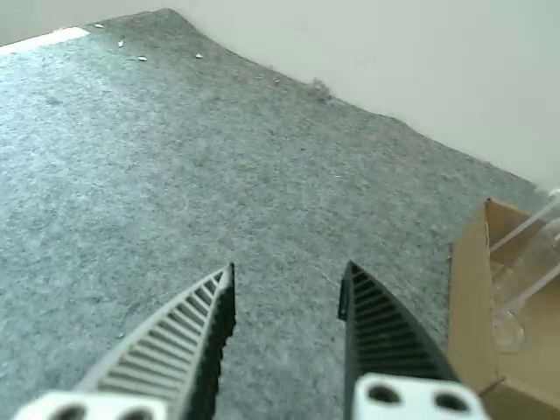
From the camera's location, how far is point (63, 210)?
0.893 ft

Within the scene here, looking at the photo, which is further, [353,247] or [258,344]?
[353,247]

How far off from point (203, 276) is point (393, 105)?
1.021 feet

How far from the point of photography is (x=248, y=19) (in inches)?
18.87

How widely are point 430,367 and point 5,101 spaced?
1.322 ft

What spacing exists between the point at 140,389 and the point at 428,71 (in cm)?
42.4

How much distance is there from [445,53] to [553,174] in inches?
6.68

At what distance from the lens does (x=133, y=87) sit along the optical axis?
0.402 meters

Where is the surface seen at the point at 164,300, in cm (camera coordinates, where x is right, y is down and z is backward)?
(-6.8, 5.4, -23.7)

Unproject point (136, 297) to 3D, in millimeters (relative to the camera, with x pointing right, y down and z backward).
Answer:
(-85, 51, -235)

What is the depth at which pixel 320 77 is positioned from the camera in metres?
0.472

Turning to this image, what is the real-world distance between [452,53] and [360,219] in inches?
8.21

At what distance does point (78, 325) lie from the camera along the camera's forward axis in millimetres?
217

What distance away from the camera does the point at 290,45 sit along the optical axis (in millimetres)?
471

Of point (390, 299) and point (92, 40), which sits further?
point (92, 40)

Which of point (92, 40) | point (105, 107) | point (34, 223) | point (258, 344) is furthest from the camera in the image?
point (92, 40)

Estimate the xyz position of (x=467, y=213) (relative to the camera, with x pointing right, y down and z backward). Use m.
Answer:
(0.169, 0.003, -0.354)

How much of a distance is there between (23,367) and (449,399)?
205 millimetres

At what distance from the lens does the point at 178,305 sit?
0.103m

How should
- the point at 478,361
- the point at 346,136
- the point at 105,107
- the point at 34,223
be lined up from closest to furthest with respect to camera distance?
1. the point at 478,361
2. the point at 34,223
3. the point at 105,107
4. the point at 346,136

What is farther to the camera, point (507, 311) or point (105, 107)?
point (105, 107)

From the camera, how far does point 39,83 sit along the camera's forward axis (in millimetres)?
379

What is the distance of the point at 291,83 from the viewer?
18.72 inches
